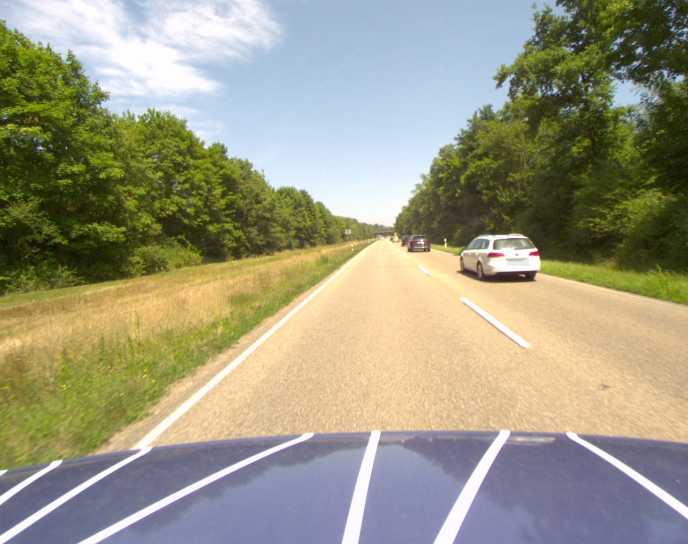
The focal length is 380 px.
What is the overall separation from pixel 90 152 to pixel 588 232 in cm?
2686

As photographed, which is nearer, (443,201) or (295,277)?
(295,277)

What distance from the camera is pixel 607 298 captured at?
28.0ft

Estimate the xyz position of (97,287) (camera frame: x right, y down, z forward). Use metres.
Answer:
(-12.34, 0.70, 20.68)

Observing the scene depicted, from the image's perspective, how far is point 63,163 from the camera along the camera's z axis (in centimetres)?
2002

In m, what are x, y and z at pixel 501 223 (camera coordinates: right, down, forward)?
(15.23, -4.69, 35.18)

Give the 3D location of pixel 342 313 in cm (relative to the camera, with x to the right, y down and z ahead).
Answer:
(2, 89, 853)

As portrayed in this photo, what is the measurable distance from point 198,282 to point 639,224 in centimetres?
1999

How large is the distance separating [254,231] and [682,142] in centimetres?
4195

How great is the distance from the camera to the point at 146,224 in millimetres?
26502

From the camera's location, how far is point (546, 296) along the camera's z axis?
30.2 ft

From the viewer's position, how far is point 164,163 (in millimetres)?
34657

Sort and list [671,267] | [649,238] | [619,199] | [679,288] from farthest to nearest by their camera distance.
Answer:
[619,199] → [649,238] → [671,267] → [679,288]

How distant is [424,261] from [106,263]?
19173 mm

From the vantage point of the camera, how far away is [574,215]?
19.4 meters

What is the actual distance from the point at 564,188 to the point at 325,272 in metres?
16.0

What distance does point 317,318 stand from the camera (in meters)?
8.11

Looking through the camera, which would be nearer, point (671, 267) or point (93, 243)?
point (671, 267)

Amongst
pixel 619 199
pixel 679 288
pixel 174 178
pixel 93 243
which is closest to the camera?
pixel 679 288

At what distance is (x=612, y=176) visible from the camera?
1518 cm

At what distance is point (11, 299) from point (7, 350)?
38.1ft

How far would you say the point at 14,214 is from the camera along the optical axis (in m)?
18.7
